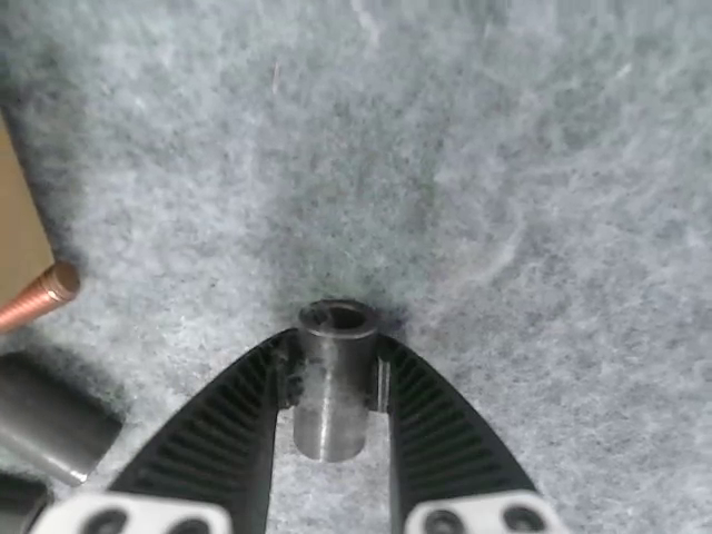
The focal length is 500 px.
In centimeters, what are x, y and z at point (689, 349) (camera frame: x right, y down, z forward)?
(7.6, 2.0, 11.9)

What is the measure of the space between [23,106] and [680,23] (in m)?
0.127

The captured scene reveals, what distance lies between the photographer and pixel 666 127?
3.86 inches

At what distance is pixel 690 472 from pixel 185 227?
145 millimetres

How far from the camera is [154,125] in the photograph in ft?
0.336

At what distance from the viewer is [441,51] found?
9.4cm

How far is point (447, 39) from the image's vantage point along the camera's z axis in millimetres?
93

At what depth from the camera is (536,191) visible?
0.343ft

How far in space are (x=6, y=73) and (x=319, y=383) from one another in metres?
0.088

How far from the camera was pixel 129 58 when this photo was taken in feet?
0.318

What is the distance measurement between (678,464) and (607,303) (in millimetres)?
57

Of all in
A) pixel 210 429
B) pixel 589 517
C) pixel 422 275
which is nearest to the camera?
pixel 210 429

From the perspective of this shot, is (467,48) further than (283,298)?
No

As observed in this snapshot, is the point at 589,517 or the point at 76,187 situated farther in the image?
the point at 589,517

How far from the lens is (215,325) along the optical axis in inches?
4.83

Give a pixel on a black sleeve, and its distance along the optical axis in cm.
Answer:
[332, 406], 10.8 cm

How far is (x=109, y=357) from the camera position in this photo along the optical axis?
128 millimetres

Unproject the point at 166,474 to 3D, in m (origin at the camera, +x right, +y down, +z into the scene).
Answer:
(-0.032, 0.033, 0.081)
